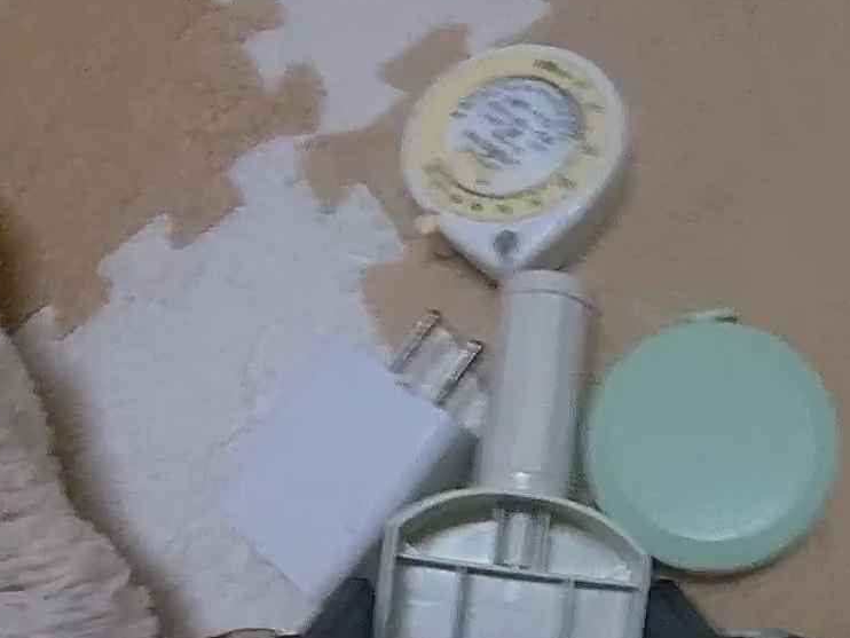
[request] Is the round mint-green case located at (715, 440) thinner than 3.2 inches in width? True or false?
[reply] True.
[request] In the photo, is the round mint-green case located at (715, 440) further right or further left than the white plug adapter?
[reply] Right.
